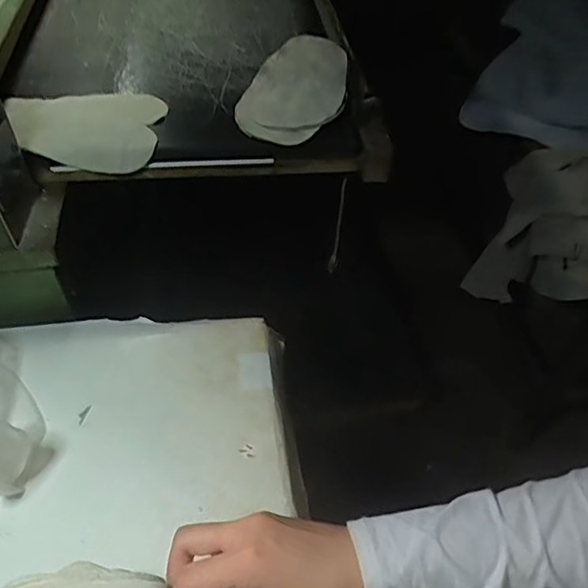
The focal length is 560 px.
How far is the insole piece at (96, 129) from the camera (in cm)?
70.0
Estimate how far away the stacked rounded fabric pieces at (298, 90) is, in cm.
79.1
